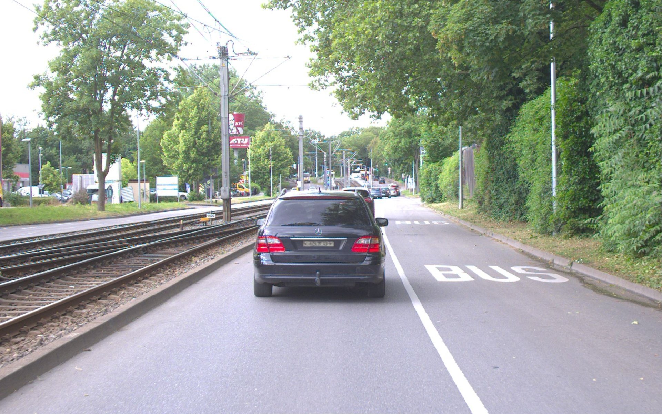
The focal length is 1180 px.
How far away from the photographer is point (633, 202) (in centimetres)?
1938

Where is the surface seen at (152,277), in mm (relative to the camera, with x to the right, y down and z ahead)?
(-2823, 1190, 18950)

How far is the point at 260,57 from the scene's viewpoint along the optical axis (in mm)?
52072

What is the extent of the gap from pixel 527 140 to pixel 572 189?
5276mm

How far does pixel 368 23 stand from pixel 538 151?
278 inches

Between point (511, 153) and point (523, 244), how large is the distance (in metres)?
12.3

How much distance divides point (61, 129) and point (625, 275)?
58248 millimetres

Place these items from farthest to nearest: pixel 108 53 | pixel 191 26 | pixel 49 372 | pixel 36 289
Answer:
pixel 191 26 → pixel 108 53 → pixel 36 289 → pixel 49 372

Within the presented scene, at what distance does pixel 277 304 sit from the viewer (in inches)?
602

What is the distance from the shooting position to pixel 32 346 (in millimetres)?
10813

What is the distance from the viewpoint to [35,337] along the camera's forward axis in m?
11.6

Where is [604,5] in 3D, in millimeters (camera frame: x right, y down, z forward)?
(5578, -3956, 23889)

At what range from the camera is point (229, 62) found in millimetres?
51467

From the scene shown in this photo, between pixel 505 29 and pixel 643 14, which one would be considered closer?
pixel 643 14

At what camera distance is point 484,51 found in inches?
1015

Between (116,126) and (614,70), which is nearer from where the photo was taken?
(614,70)

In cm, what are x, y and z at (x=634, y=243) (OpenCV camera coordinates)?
(512, 67, 1975)

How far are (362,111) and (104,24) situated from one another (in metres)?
33.4

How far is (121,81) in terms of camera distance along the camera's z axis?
72.9 metres

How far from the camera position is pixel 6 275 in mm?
19329

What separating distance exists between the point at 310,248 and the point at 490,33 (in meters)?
8.86

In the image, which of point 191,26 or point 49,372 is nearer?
point 49,372

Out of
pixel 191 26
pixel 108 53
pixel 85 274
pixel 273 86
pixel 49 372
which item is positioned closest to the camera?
pixel 49 372
